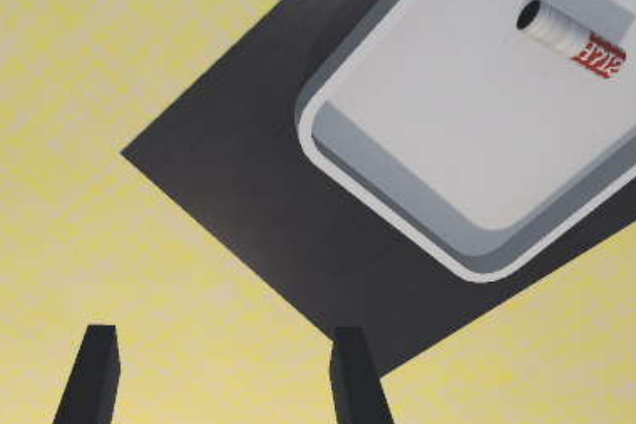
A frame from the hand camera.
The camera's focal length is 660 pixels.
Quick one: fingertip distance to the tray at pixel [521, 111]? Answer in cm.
25.5
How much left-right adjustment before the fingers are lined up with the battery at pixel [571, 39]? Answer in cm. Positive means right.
14.8
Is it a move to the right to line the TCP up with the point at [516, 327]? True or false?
True.
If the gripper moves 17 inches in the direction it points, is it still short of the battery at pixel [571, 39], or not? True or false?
False.
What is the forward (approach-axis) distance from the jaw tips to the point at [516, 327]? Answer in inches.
8.2
